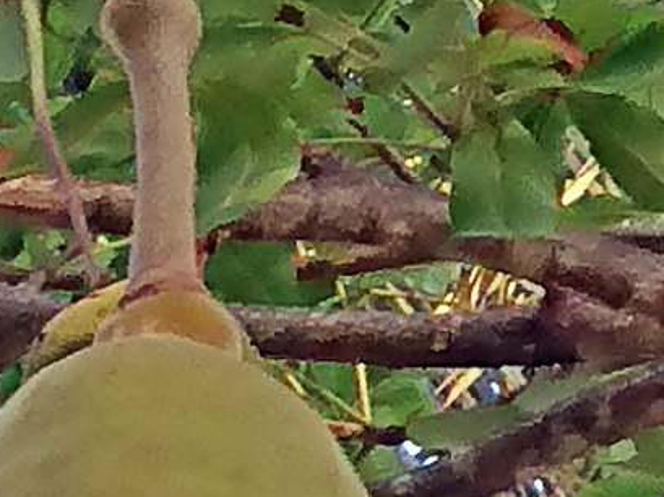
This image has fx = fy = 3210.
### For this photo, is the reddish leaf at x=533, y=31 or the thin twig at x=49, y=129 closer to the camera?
The thin twig

